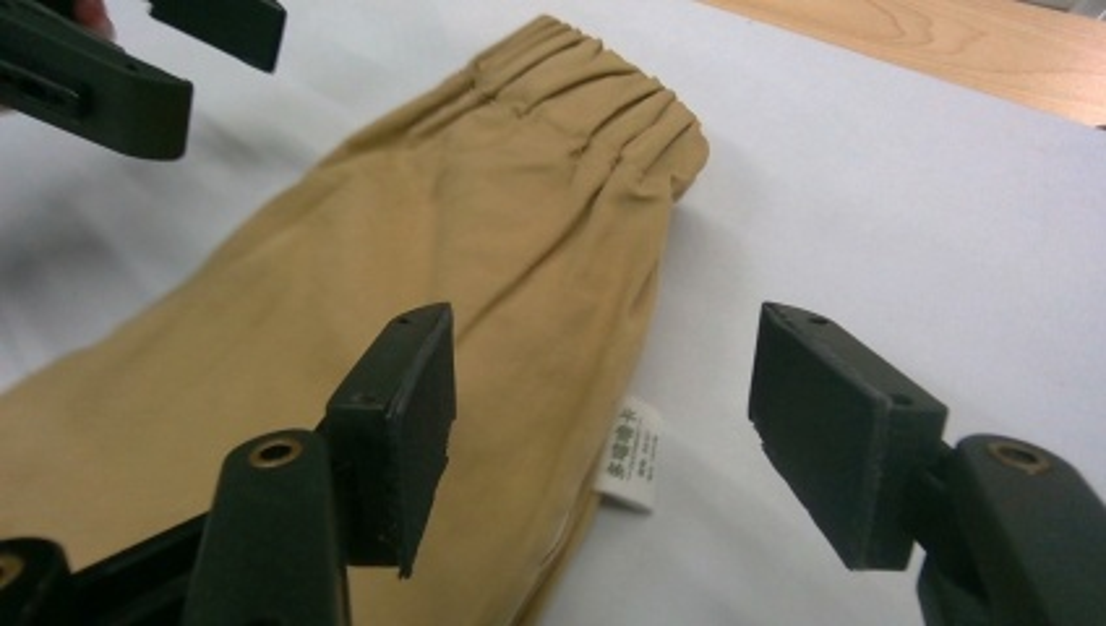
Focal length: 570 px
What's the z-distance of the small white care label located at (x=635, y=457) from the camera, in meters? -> Around 0.146 m.
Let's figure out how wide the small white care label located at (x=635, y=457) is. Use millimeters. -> Around 13 mm.
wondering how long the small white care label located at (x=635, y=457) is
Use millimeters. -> Around 29 mm.
